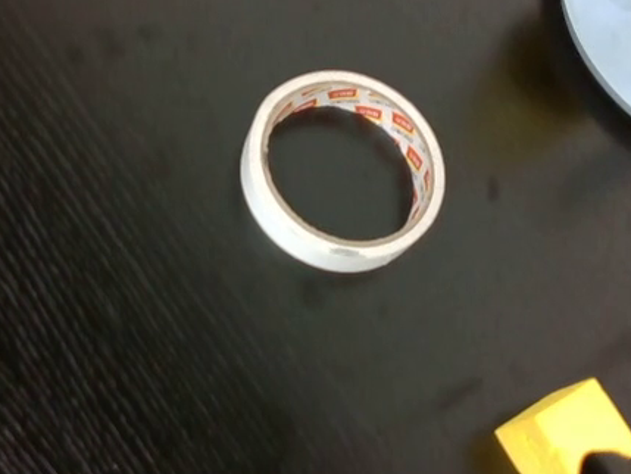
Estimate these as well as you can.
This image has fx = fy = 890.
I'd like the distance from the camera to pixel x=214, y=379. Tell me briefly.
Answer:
Somewhere near 34.6 cm.
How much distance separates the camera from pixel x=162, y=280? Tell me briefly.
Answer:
35.4 cm.
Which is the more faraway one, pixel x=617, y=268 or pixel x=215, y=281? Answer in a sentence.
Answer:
It's pixel x=617, y=268.
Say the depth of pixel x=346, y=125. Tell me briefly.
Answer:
Looks like 40.6 cm.
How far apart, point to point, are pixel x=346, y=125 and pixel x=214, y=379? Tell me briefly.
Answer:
About 13.3 cm.
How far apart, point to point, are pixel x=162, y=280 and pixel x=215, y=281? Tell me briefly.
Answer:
Somewhere around 2.2 cm.
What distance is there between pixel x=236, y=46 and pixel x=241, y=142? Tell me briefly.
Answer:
4.8 cm or so.
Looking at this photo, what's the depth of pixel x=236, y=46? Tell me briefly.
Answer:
Approximately 40.3 cm.
